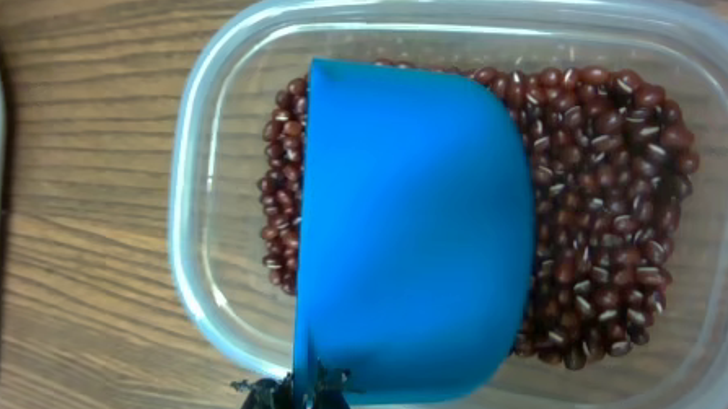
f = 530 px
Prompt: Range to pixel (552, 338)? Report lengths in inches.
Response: 6.6 inches.

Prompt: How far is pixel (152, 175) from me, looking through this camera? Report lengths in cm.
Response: 24.4 centimeters.

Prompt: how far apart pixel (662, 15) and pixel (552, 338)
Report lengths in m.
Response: 0.093 meters.

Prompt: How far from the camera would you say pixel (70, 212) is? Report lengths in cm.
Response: 25.6 centimeters.

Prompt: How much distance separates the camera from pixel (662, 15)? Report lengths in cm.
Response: 12.9 centimeters.

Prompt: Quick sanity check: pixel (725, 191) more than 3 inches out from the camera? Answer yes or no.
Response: Yes.

